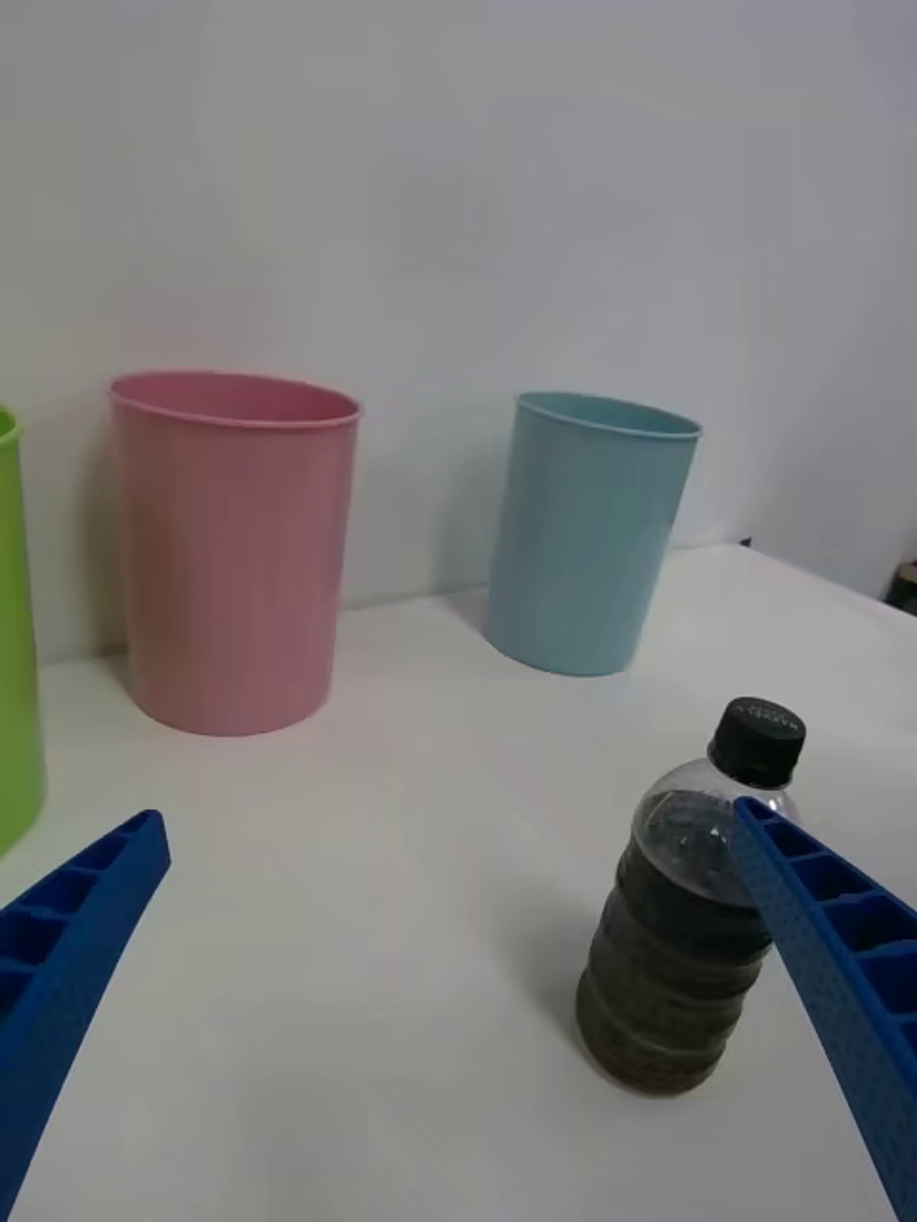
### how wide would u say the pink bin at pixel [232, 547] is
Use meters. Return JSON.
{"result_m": 0.143}

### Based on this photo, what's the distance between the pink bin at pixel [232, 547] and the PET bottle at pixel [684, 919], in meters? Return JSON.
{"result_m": 0.327}

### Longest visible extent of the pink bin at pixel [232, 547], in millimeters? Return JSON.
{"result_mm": 266}

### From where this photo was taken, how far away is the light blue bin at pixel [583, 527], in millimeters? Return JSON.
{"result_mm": 617}

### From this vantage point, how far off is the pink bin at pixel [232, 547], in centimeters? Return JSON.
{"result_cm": 46.3}

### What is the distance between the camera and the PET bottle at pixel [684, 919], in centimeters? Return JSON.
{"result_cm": 29.0}

